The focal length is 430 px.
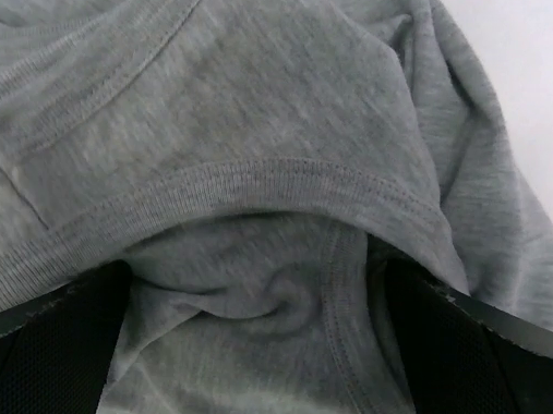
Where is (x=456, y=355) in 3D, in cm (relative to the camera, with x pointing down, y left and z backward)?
(3.4, -4.1, -9.7)

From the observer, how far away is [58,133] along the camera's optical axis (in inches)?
4.14

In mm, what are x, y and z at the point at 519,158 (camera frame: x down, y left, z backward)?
(-18, -89, -159)

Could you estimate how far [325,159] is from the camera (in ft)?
0.367

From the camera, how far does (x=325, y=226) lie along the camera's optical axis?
11.9 centimetres

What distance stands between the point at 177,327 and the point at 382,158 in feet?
0.257

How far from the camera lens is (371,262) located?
0.125m

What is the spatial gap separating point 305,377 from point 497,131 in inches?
3.63

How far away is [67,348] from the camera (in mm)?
101

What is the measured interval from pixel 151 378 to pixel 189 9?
0.108 metres

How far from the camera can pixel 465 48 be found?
132 mm

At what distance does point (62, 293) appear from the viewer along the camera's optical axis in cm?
10.4

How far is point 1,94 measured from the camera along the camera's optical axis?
0.338ft

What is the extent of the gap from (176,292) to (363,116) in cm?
7.2

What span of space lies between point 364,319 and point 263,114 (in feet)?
0.210

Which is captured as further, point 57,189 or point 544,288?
point 544,288

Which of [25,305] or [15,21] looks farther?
[15,21]

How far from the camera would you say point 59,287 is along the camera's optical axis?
0.108m

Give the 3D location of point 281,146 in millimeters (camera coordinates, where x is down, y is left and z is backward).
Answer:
(-16, -1, -112)

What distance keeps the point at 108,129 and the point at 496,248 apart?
0.377 ft

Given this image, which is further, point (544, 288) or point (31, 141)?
point (544, 288)
